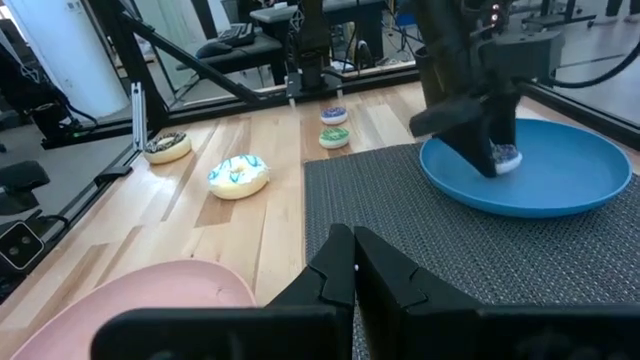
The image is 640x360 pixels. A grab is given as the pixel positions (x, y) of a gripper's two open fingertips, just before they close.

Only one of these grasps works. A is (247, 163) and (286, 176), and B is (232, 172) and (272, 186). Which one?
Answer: B

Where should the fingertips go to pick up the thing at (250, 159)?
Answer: [[209, 195], [273, 174]]

